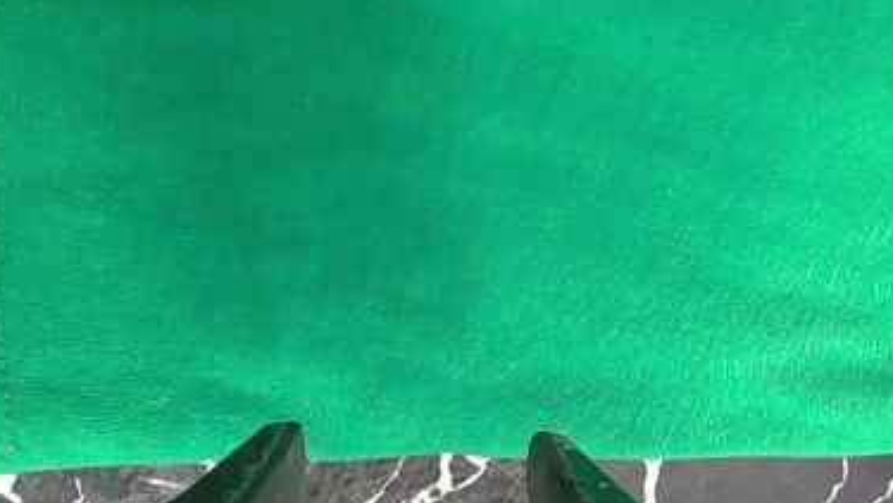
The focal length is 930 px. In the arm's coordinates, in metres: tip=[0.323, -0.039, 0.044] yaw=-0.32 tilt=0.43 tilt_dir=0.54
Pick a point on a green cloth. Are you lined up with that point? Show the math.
Green cloth: at (639, 101)
Spot straight below the gripper: (371, 351)
Offset right in the picture ≈ 0.048 m
Offset up in the picture ≈ 0.045 m
Picture right, in the arm's axes = (cos(yaw), sin(yaw)) = (cos(-0.32), sin(-0.32)) = (0.949, -0.315)
Picture up, in the arm's axes = (-sin(yaw), cos(yaw)) = (0.315, 0.949)
Move = offset right × picture right + offset up × picture up = 0.048 × (0.949, -0.315) + 0.045 × (0.315, 0.949) = (0.060, 0.028) m
Target = tip + move = (0.323, -0.039) + (0.060, 0.028) = (0.383, -0.011) m
Distance to move = √(0.060² + 0.028²) = 0.066 m
Lined up (within 0.02 m)? 0.066 ≥ 0.02, so no
